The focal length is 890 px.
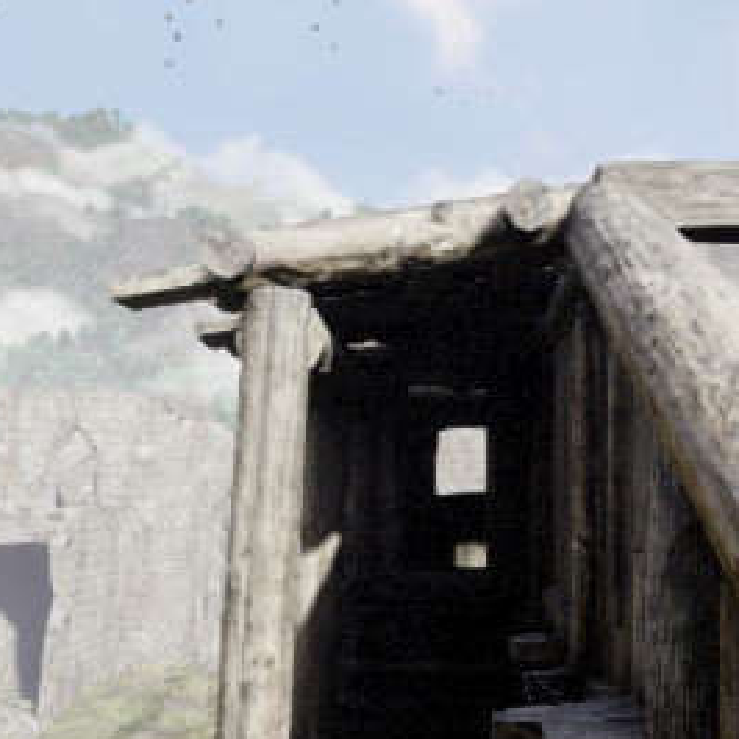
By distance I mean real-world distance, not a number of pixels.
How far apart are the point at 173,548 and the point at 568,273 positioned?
3276 cm

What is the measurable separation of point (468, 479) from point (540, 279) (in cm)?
2865

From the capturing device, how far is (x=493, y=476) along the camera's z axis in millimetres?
10018

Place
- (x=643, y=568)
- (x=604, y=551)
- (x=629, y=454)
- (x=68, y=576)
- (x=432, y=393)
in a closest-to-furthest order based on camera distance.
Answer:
(x=643, y=568) < (x=629, y=454) < (x=604, y=551) < (x=432, y=393) < (x=68, y=576)

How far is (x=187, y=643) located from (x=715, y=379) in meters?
36.0

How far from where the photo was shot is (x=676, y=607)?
2858 millimetres

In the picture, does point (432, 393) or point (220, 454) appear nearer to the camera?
point (432, 393)

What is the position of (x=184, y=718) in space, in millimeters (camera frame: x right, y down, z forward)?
(-5562, 11051, 29087)

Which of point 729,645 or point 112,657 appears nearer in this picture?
point 729,645

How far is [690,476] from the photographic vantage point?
2.57 m

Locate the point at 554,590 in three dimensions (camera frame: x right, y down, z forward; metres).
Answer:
(1.51, 1.80, 6.97)

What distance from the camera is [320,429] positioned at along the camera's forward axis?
26.1 ft

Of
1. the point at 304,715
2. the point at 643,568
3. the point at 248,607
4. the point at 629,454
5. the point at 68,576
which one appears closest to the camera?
the point at 643,568

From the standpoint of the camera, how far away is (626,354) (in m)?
3.65

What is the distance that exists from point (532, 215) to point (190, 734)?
2637 centimetres

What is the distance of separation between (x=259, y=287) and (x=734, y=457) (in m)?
4.12

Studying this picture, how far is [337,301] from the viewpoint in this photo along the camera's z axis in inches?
316

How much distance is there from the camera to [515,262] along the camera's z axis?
594 cm

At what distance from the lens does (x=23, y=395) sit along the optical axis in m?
37.6

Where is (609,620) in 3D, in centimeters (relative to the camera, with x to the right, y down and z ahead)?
(133, 139, 467)

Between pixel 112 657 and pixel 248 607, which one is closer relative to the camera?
pixel 248 607

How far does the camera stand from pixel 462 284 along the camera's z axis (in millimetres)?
8053

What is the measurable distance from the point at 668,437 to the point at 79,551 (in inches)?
1277
